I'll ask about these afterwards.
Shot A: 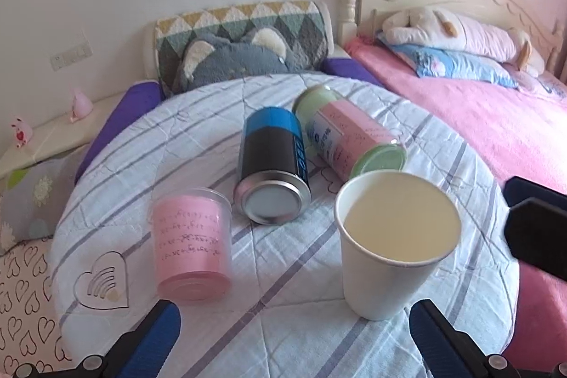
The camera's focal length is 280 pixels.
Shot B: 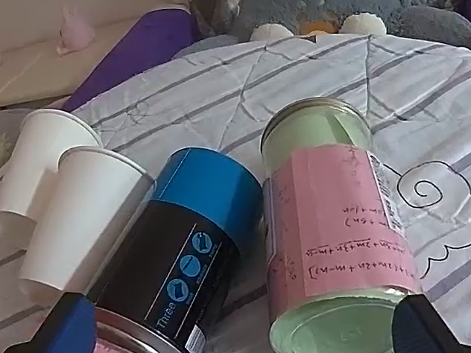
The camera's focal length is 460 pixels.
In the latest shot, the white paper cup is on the left.
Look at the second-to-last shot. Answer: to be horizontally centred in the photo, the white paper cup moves left.
